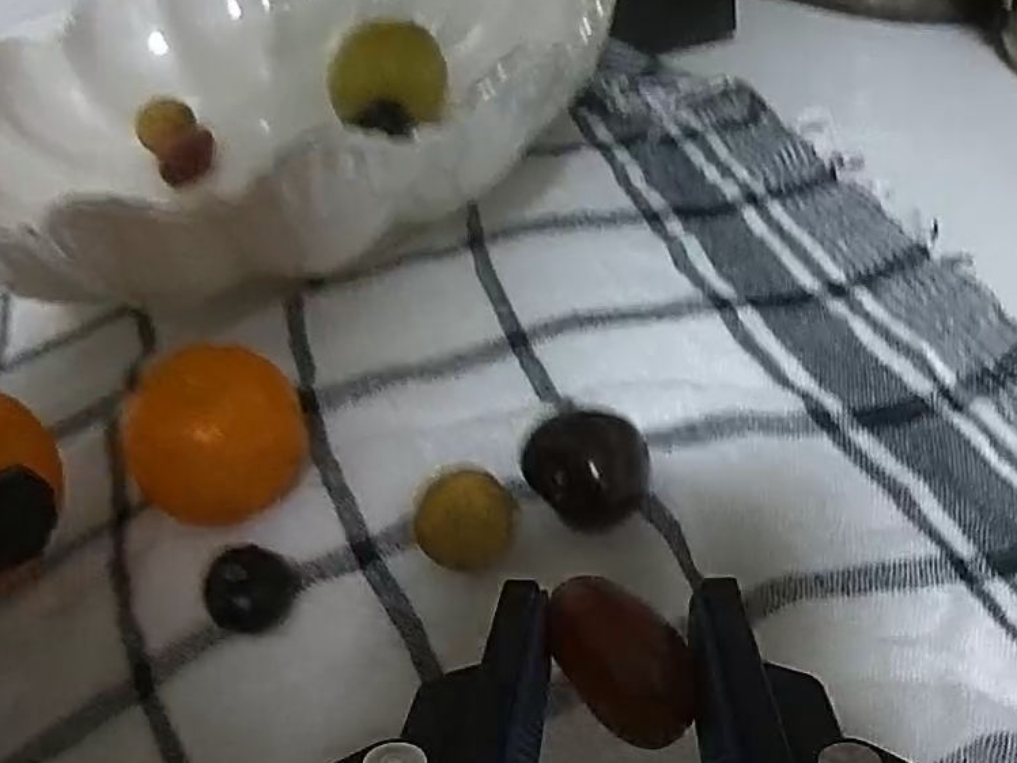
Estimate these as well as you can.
- Is the measured width of the small yellow fruit at column 467, row 512 above 40 millimetres?
A. Yes
B. No
- B
- To land on the white scalloped bowl at column 36, row 180, should the cloth at column 949, row 524 move up or down on screen?
A. down
B. up
- B
- In this photo, which way must the small yellow fruit at column 467, row 512 travel vertically to reach the white scalloped bowl at column 36, row 180: up or down?
A. up
B. down
- A
- Would a robot that picked up the white scalloped bowl at column 36, row 180 and carried it to the small yellow fruit at column 467, row 512 need to move it farther from the camera or closer to the camera?
A. farther
B. closer
- B
- Along the camera's depth axis, is the cloth at column 949, row 524 farther or closer than the white scalloped bowl at column 36, row 180?
A. farther
B. closer
- B
- Measured against the small yellow fruit at column 467, row 512, does the white scalloped bowl at column 36, row 180 sit left or right in the frame?
A. right
B. left
- B
- Would moving the cloth at column 949, row 524 left or right bring it to the horizontal centre of the image?
A. right
B. left
- B
